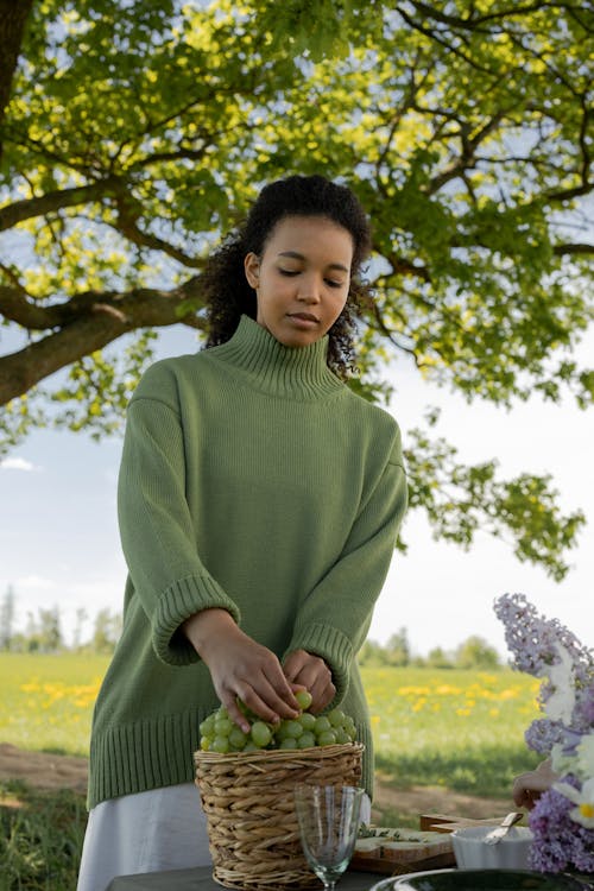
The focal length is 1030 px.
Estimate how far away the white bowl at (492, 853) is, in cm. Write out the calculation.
Endpoints: (452, 845), (531, 846)
True span ≈ 11.7 cm
Apparent span = √((531 - 452)² + (846 - 845)²) = 79 px
Distance = focal length × true span / apparent span = 1030 × 11.7 / 79 = 152.5 cm
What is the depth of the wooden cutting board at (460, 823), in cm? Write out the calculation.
Endpoints: (419, 821), (499, 823)
True span ≈ 15.7 cm
Apparent span = √((499 - 419)² + (823 - 821)²) = 80 px
Distance = focal length × true span / apparent span = 1030 × 15.7 / 80 = 202.1 cm
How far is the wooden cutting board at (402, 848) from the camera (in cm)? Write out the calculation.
Endpoints: (353, 854), (454, 858)
True span ≈ 16.6 cm
Apparent span = √((454 - 353)² + (858 - 854)²) = 101 px
Distance = focal length × true span / apparent span = 1030 × 16.6 / 101 = 169.3 cm
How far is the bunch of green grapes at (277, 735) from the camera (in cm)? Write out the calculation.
Endpoints: (199, 726), (351, 717)
True span ≈ 23.3 cm
Apparent span = √((351 - 199)² + (726 - 717)²) = 152 px
Distance = focal length × true span / apparent span = 1030 × 23.3 / 152 = 157.9 cm
